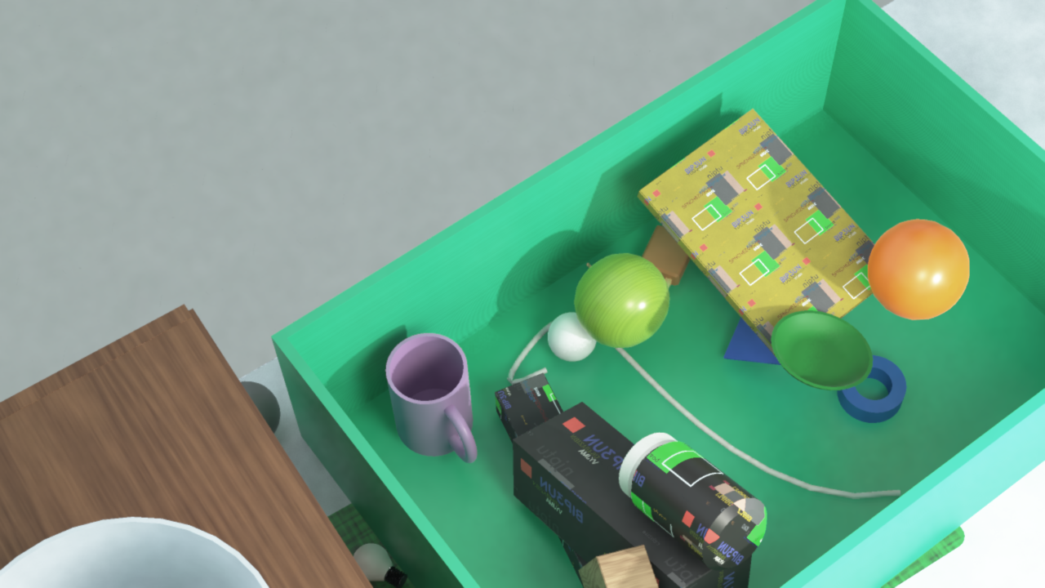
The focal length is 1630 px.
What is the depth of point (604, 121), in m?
2.667
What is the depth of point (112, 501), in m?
1.090
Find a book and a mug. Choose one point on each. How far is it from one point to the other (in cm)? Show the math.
Book: at (762, 228), depth ≈ 136.1 cm
Mug: at (428, 380), depth ≈ 140.5 cm
Gap across the image ≈ 30.9 cm
Depth gap = 140.5 − 136.1 = 4.4 cm
Straight-line distance = √(gap across the image² + depth gap²) = √(30.9² + 4.4²) = 31.2 cm
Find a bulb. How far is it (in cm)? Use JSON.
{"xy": [379, 565], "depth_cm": 131.3}
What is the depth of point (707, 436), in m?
1.393
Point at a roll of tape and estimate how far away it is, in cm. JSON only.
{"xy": [879, 407], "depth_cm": 138.3}
